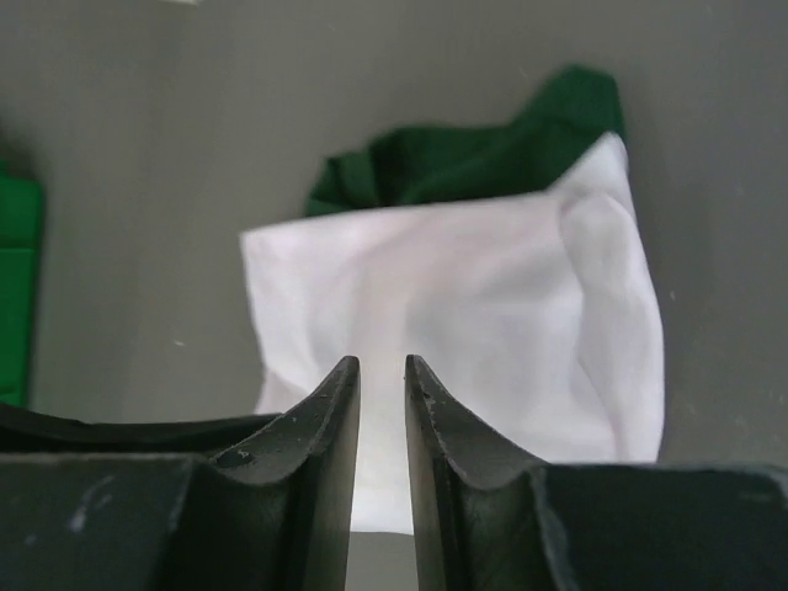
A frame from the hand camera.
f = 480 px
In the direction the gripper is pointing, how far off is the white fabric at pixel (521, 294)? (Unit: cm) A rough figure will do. 3
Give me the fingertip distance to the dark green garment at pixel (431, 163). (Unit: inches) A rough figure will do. 5
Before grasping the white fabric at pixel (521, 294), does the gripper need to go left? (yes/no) No.
